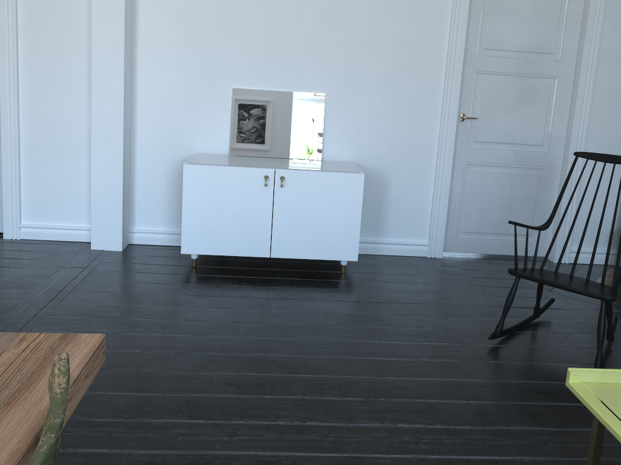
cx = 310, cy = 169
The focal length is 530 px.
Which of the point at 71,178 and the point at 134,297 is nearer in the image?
the point at 134,297

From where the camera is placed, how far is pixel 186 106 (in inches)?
157

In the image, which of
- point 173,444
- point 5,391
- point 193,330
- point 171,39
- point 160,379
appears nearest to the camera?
point 5,391

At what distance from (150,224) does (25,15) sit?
1751 mm

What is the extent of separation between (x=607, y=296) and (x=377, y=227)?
1.92m

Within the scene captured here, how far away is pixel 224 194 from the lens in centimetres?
354

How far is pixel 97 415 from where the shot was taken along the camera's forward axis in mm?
2027

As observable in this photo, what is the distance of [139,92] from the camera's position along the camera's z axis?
3954mm

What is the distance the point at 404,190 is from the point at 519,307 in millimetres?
1233

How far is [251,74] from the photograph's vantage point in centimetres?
398

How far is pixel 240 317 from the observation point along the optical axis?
295 centimetres

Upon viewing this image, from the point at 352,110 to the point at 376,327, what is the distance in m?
1.74

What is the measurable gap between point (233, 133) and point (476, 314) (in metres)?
2.10

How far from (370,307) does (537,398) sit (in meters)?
1.09

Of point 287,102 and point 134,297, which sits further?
point 287,102

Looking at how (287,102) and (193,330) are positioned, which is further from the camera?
(287,102)

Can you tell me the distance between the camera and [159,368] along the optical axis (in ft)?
7.81

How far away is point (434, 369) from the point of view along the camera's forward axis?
2.53 metres

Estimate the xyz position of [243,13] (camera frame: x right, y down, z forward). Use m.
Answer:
(-0.49, -1.14, 3.91)

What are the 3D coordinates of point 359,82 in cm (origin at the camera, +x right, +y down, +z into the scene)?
(37, -65, 404)

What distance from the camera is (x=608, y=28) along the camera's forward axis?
13.4 feet

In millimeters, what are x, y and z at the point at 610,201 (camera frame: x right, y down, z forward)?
(2418, 266, 4305)

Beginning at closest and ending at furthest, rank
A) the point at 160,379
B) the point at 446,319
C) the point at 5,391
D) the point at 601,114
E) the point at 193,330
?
1. the point at 5,391
2. the point at 160,379
3. the point at 193,330
4. the point at 446,319
5. the point at 601,114
